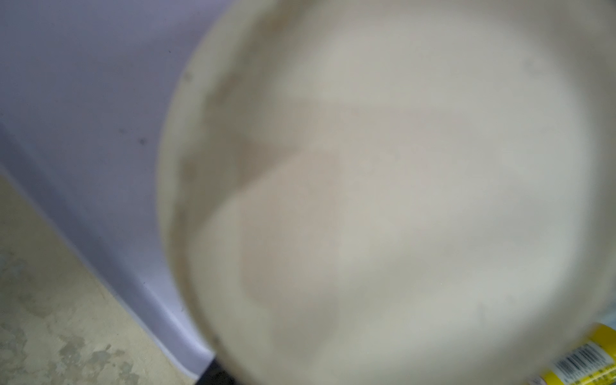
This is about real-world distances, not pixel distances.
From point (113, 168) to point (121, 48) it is 5.7 cm.
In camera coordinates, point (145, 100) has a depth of 11.0 cm.
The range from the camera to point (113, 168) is 11.8 cm.
